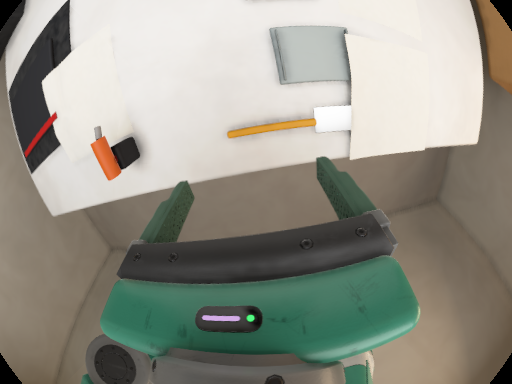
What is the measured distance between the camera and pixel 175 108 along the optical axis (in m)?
0.323

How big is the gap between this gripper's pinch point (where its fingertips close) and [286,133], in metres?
0.242

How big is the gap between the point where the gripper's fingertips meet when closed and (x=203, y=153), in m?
0.262

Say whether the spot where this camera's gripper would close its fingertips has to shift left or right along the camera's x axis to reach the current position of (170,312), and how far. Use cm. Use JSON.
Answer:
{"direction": "left", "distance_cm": 2.2}

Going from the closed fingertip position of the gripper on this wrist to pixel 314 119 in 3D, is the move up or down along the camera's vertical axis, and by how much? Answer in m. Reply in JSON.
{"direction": "up", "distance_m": 0.129}

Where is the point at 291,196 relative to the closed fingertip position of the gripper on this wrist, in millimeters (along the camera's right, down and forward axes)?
(266, 45, 1176)

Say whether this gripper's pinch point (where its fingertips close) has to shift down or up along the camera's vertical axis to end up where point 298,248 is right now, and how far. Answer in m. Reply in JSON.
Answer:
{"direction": "down", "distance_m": 0.030}

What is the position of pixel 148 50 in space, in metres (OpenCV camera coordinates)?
(-0.221, -0.291, 0.248)

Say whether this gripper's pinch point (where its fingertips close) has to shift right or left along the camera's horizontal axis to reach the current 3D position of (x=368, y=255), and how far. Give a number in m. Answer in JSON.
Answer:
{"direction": "right", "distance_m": 0.040}

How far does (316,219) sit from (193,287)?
59.49 inches

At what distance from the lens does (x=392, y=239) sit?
63mm

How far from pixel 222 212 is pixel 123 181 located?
3.331ft

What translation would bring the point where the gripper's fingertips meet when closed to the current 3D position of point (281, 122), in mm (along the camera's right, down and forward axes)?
(53, -122, 179)

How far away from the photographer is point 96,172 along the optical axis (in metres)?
0.391

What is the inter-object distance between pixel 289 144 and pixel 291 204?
1035mm

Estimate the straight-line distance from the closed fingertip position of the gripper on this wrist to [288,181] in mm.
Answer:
1135

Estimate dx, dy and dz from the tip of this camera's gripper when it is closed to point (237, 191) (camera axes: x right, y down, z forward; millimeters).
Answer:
(-129, 8, 1149)

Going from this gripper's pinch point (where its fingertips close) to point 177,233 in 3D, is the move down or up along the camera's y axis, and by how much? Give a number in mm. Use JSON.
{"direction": "down", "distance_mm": 41}

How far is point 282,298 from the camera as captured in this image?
1.70 inches

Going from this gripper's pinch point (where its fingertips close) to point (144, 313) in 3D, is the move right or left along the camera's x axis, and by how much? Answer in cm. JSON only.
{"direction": "left", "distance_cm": 3.2}
